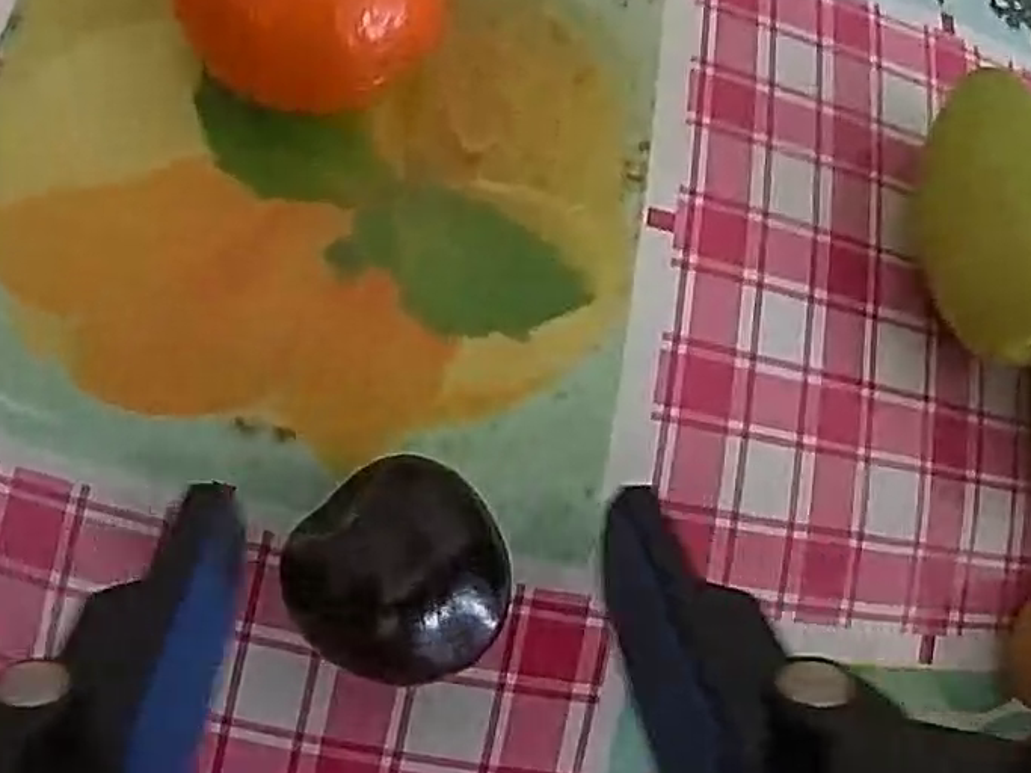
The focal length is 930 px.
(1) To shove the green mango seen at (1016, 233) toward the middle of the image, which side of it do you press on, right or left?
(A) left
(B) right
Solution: B
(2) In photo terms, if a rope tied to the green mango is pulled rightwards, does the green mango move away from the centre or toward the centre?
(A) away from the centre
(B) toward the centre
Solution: A
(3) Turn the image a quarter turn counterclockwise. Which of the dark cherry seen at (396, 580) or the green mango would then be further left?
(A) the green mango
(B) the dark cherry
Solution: A
